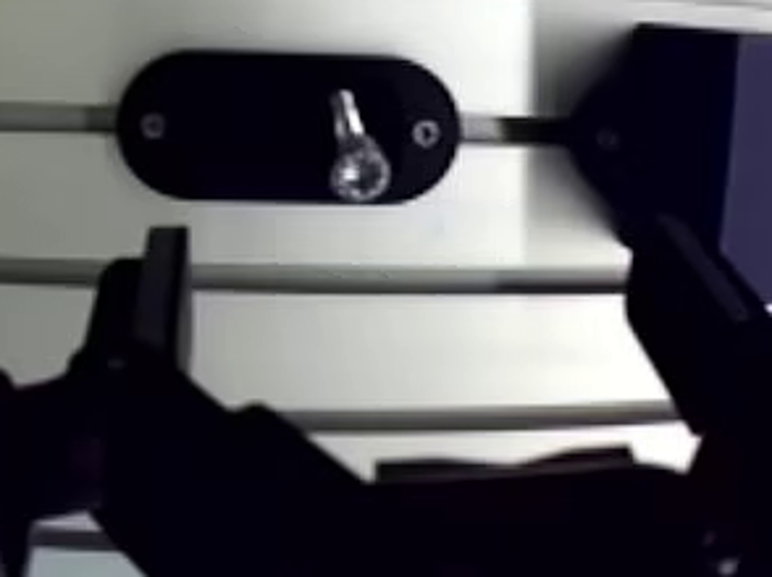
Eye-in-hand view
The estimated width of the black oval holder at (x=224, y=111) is 4.3 cm.
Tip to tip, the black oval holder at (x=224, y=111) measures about 10.5 cm.
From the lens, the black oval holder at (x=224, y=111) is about 30.0 cm away.
